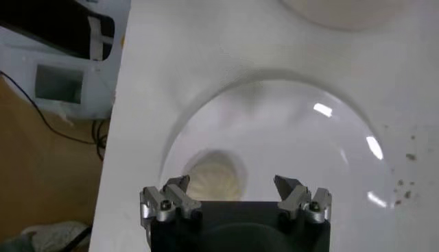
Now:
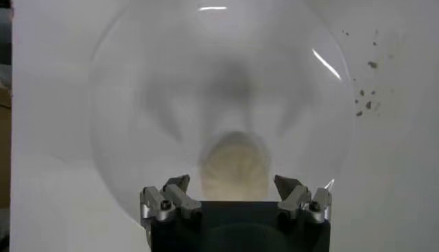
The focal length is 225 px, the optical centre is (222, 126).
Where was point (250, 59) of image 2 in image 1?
[298, 147]
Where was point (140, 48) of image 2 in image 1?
[208, 134]
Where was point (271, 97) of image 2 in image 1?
[314, 181]
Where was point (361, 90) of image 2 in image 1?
[400, 181]
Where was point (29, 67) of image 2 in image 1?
[120, 142]
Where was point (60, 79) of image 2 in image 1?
[141, 152]
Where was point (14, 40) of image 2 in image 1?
[113, 120]
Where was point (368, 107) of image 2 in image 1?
[407, 197]
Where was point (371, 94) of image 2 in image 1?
[410, 184]
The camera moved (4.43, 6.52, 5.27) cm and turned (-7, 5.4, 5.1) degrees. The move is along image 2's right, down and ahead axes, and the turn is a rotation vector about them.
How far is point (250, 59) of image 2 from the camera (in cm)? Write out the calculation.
Match in image 1: (298, 147)
Lens distortion: small
Corrected for the turn = (298, 147) rotated by (7, -5.4, -5.1) degrees = (275, 114)
Disparity in y = 114 − 59 = 55 px
Pixels from centre = 114 − 126 = -12 px
Depth = (focal length × move down − pixels from centre × move ahead) ÷ disparity = (225 × 6.52 − (-12) × 5.27) ÷ 55 = (1467 − (-63.24)) ÷ 55 = 1530.24 ÷ 55 = 27.8 cm
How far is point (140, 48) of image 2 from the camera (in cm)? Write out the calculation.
Match in image 1: (208, 134)
Lens distortion: small
Corrected for the turn = (208, 134) rotated by (7, -5.4, -5.1) degrees = (186, 109)
Disparity in y = 109 − 48 = 61 px
Pixels from centre = 109 − 126 = -17 px
Depth = (focal length × move down − pixels from centre × move ahead) ÷ disparity = (225 × 6.52 − (-17) × 5.27) ÷ 61 = (1467 − (-89.59)) ÷ 61 = 1556.59 ÷ 61 = 25.5 cm
